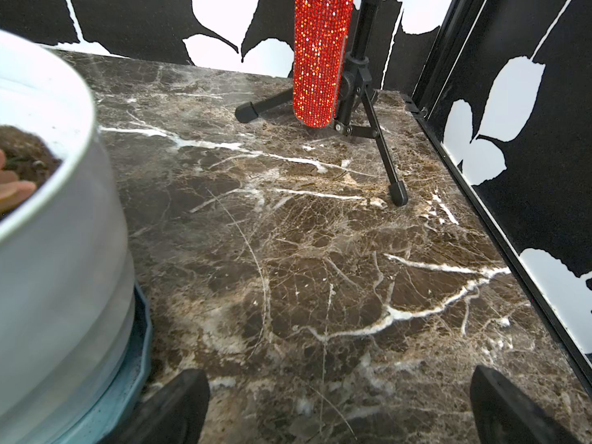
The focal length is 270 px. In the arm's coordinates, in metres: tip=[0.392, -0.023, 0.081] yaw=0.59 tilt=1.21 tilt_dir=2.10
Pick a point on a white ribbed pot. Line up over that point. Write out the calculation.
White ribbed pot: pixel (43, 279)
Spot straight below the gripper: (313, 417)
Gap right in the image ≈ -0.078 m
Gap up in the image ≈ 0.006 m
Image right, in the arm's axes = (cos(yaw), sin(yaw)) = (cos(0.59), sin(0.59)) = (0.831, 0.556)
Image up, in the arm's axes = (-sin(yaw), cos(yaw)) = (-0.556, 0.831)
Move = gap right * image right + gap up * image up = -0.078 * (0.831, 0.556) + 0.006 * (-0.556, 0.831) = (-0.068, -0.038) m
New position = tip + move = (0.392, -0.023) + (-0.068, -0.038) = (0.324, -0.061) m
Length of the move = sqrt((-0.068)^2 + (-0.038)^2) = 0.078 m
Lined up before the move (within 0.02 m)? 0.078 >= 0.02, so no
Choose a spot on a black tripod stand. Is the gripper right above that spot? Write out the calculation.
Black tripod stand: pixel (357, 90)
Spot straight below the gripper: (313, 417)
Gap right in the image ≈ 0.017 m
Gap up in the image ≈ 0.233 m
Image right, in the arm's axes = (cos(yaw), sin(yaw)) = (cos(0.59), sin(0.59)) = (0.831, 0.556)
Image up, in the arm's axes = (-sin(yaw), cos(yaw)) = (-0.556, 0.831)
Move = gap right * image right + gap up * image up = 0.017 * (0.831, 0.556) + 0.233 * (-0.556, 0.831) = (-0.115, 0.203) m
New position = tip + move = (0.392, -0.023) + (-0.115, 0.203) = (0.277, 0.180) m
Length of the move = sqrt((-0.115)^2 + 0.203^2) = 0.233 m
Lined up (within 0.02 m)? 0.233 >= 0.02, so no
